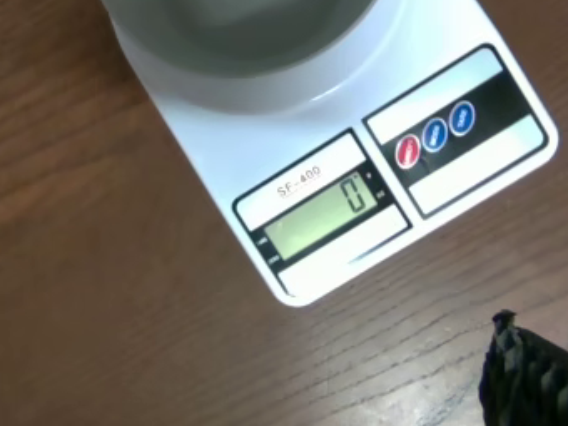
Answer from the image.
To line the gripper up with the white scale at pixel (341, 174), it needs to move 5.1 cm right.
The straight-line distance between the gripper tips and the red button at pixel (408, 149) is 18.2 cm.
The white scale at pixel (341, 174) lies ahead of the gripper tips, along the gripper axis, by 15.7 cm.
